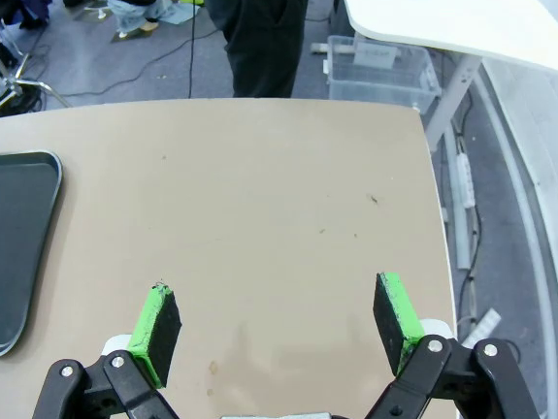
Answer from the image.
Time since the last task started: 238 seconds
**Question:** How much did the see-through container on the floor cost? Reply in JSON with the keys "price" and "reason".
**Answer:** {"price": null, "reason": "The price can't be told from a photo."}

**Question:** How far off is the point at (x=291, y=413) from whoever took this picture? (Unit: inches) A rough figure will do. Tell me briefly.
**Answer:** Depth: 10 in.

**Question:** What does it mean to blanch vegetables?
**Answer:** Boil them briefly, then cool them in ice water

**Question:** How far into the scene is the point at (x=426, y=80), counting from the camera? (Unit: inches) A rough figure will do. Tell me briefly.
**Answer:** I'd say 61 in.

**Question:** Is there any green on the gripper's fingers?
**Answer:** Yes, there is.

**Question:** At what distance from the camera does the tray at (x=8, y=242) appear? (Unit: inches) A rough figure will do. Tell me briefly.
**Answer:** Maybe 13 in.

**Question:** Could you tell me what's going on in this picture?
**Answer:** Two black gripper fingers with green pads reach over a mostly empty tan tabletop, with a dark tray at the left edge and a person's dark-clothed legs, cables and a clear bin beyond it.

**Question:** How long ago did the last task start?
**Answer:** 238 seconds ago

